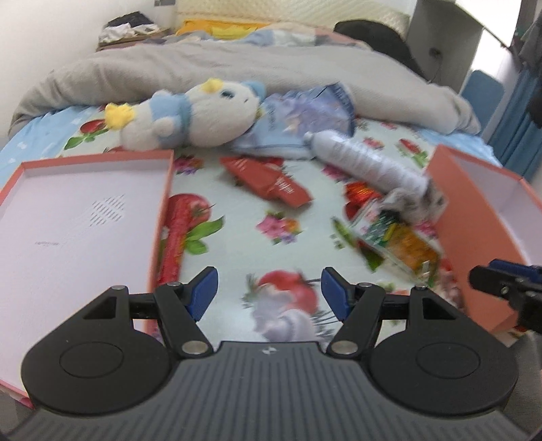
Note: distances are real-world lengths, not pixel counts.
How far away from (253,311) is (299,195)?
173 millimetres

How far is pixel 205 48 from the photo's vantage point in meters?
0.644

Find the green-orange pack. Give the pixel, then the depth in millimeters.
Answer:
[396,241], 315 millimeters

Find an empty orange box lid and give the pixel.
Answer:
(163, 217)

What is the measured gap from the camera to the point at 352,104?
1.457 ft

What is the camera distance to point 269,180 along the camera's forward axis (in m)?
0.357

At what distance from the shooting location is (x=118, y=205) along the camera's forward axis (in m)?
0.297

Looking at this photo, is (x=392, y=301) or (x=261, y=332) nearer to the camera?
(x=392, y=301)

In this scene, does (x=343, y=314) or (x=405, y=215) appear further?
(x=405, y=215)

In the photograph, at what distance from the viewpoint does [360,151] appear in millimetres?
396

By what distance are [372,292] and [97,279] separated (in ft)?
0.866

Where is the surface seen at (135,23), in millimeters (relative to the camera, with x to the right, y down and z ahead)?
(-970, -1360, 1244)

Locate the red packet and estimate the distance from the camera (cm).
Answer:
(268, 179), 35.8 cm

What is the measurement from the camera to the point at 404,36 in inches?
58.85

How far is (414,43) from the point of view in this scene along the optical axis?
152.9 centimetres

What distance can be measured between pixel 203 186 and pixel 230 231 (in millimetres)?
93

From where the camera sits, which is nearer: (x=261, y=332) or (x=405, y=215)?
(x=261, y=332)

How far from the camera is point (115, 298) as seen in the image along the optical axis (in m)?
0.080

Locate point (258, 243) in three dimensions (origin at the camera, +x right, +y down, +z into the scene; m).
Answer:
(-0.013, 0.036, 0.298)

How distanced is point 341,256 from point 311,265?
0.146ft
